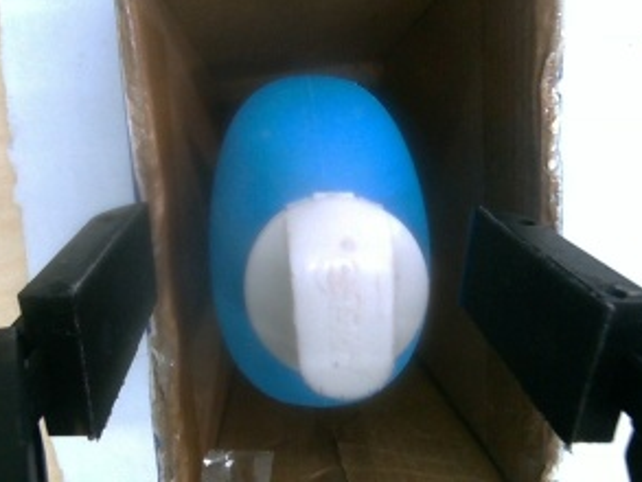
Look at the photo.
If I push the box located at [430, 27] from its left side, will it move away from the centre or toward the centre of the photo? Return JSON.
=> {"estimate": "away from the centre"}
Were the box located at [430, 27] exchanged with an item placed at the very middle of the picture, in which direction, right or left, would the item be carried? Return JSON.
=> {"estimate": "right"}
